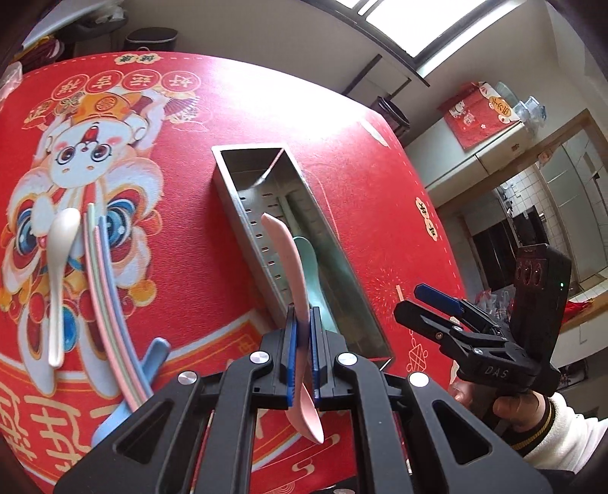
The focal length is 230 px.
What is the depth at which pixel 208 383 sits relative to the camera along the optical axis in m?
0.070

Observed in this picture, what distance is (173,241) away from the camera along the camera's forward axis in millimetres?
196

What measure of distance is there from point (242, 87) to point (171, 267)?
0.347 metres

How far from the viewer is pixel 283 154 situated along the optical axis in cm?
26.4

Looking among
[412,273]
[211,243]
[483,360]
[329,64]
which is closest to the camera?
[483,360]

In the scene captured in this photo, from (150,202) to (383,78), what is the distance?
1.617m

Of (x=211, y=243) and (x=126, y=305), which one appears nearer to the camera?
(x=126, y=305)

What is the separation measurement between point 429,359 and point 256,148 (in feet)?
1.321

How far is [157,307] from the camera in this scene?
16.7cm

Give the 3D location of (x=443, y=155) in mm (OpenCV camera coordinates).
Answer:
(1091, -749, 1460)

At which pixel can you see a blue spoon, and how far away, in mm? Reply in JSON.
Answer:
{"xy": [151, 360], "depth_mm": 138}

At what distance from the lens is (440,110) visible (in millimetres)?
1402

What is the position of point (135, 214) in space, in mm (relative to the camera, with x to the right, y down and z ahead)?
(-161, -37, 182)

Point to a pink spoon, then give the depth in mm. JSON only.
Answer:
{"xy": [294, 281], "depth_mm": 111}

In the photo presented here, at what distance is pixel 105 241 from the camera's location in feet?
0.494

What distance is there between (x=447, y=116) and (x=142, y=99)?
1.965 metres

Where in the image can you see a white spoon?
(61, 266)

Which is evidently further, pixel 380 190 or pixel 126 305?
pixel 380 190

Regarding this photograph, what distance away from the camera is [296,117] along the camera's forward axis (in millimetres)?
377

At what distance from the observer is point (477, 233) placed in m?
2.780
